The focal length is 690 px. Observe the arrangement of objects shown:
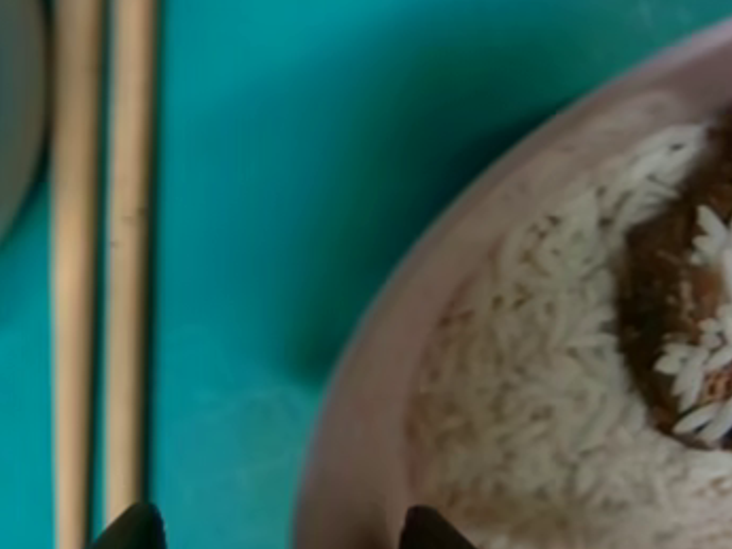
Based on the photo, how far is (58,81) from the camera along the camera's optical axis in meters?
0.11

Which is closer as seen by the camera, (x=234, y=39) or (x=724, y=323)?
(x=724, y=323)

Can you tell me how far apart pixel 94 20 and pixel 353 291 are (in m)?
0.06

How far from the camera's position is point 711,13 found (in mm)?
102

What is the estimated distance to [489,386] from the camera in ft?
0.33

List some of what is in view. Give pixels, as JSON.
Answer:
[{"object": "small pinkish bowl", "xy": [344, 484]}]

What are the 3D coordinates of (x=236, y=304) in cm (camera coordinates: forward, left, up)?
(12.1, 2.3, -0.5)

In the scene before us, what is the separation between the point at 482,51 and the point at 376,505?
6.8cm

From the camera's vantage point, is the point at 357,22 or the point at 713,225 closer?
the point at 713,225

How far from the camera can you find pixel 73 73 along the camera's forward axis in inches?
4.43

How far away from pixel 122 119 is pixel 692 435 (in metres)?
0.10

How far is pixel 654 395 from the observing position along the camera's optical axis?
0.311 ft

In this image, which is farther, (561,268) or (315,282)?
(315,282)

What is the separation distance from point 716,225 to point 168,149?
83mm

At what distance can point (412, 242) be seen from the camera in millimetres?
113

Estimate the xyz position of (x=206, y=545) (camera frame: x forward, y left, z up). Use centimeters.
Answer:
(13.2, 3.2, -5.4)

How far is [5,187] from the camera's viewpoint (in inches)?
4.32

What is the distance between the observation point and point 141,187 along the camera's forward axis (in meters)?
0.12
